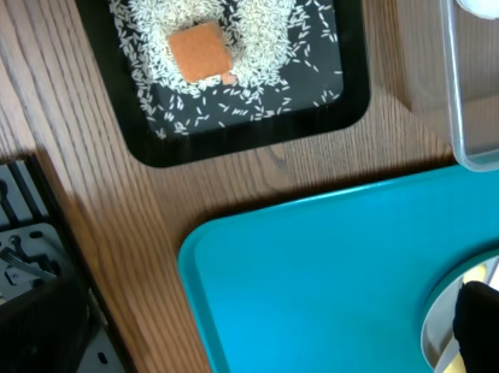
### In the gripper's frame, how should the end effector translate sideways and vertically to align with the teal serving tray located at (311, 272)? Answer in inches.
Move the gripper 1.6 inches to the right and 8.1 inches down.

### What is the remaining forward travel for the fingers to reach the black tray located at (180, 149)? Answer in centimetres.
Looks like 22.4 centimetres.

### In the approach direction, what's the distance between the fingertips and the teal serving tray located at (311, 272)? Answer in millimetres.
232 millimetres along the approach axis.

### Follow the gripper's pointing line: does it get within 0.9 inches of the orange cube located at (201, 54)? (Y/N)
N

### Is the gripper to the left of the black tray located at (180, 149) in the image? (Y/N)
N

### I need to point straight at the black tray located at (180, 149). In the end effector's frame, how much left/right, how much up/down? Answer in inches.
The sideways and vertical offset from the gripper's axis to the black tray located at (180, 149) is 3.0 inches to the left and 2.6 inches down.

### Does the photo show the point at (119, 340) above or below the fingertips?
The point at (119, 340) appears below the fingertips in the photo.

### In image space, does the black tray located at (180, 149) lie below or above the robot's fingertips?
In the image, the black tray located at (180, 149) is above the robot's fingertips.

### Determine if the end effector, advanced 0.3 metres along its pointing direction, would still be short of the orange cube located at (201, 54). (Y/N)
N

